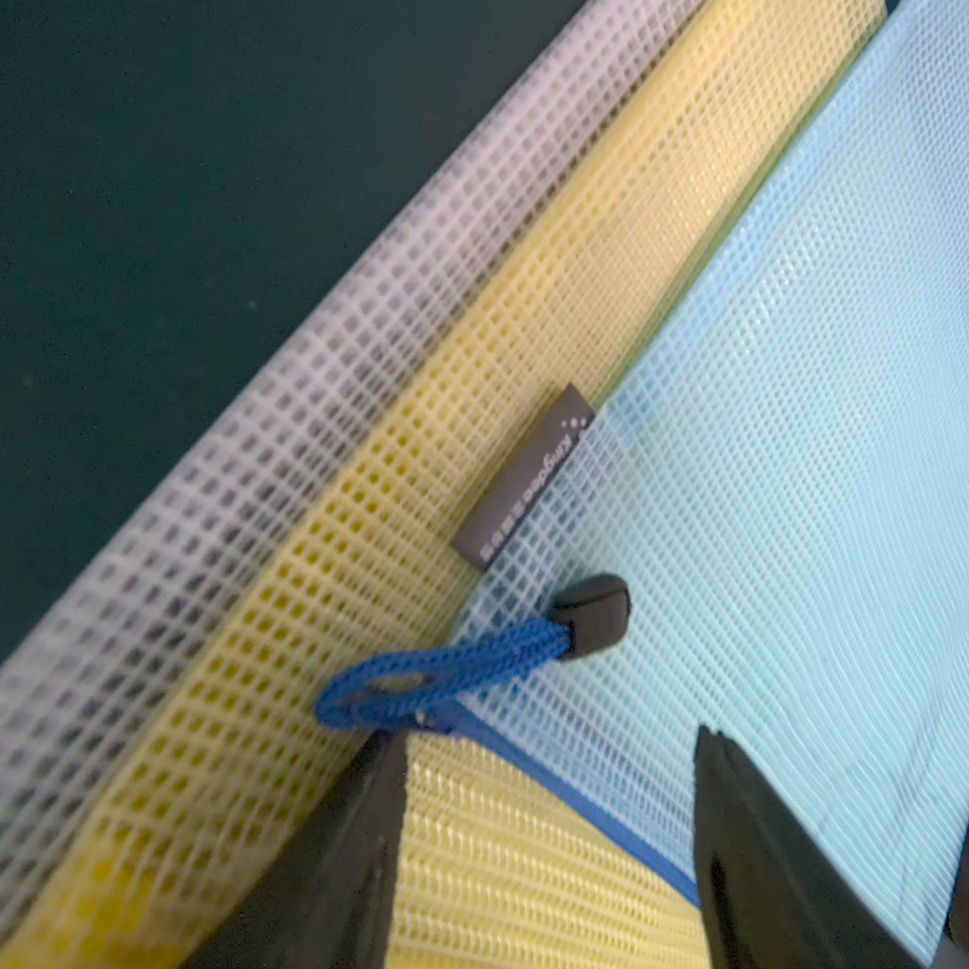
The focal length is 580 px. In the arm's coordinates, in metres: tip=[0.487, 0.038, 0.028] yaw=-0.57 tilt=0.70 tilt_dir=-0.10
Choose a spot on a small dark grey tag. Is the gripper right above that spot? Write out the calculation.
Small dark grey tag: at (528, 478)
Going straight down, the gripper lands at: (512, 730)
Error right in the image ~ 0.002 m
Error up in the image ~ 0.044 m
Image right, in the arm's axes = (cos(yaw), sin(yaw)) = (cos(-0.57), sin(-0.57)) = (0.842, -0.540)
Image up, in the arm's axes = (-sin(yaw), cos(yaw)) = (0.540, 0.842)
Move = error right * image right + error up * image up = 0.002 * (0.842, -0.540) + 0.044 * (0.540, 0.842) = (0.025, 0.036) m
Target = tip + move = (0.487, 0.038) + (0.025, 0.036) = (0.512, 0.074) m
Length of the move = sqrt(0.025**2 + 0.036**2) = 0.044 m
Lined up (within 0.02 m)? 0.044 >= 0.02, so no
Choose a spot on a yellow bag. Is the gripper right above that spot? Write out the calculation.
Yellow bag: at (451, 372)
Going straight down, the gripper lands at: (512, 730)
Error right in the image ~ -0.010 m
Error up in the image ~ 0.061 m
Image right, in the arm's axes = (cos(yaw), sin(yaw)) = (cos(-0.57), sin(-0.57)) = (0.842, -0.540)
Image up, in the arm's axes = (-sin(yaw), cos(yaw)) = (0.540, 0.842)
Move = error right * image right + error up * image up = -0.010 * (0.842, -0.540) + 0.061 * (0.540, 0.842) = (0.025, 0.057) m
Target = tip + move = (0.487, 0.038) + (0.025, 0.057) = (0.512, 0.095) m
Length of the move = sqrt(0.025**2 + 0.057**2) = 0.062 m
Lined up (within 0.02 m)? 0.062 >= 0.02, so no
